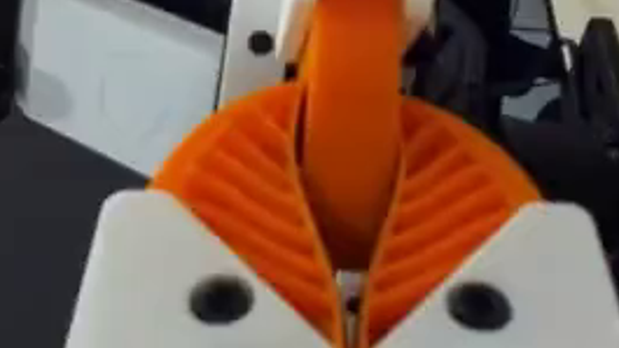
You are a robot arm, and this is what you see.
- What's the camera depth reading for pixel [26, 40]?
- That's 31.8 cm.
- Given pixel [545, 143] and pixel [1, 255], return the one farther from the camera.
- The more distant is pixel [1, 255].
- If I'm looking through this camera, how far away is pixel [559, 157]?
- Somewhere near 40.9 cm.
